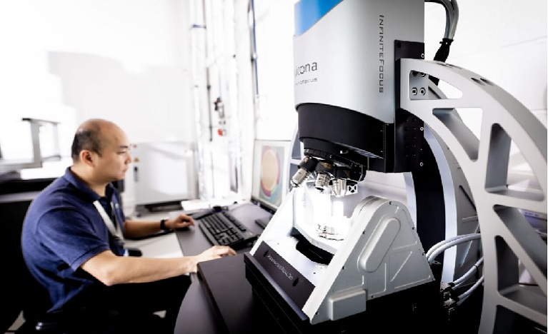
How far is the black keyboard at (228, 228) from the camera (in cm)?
143.9
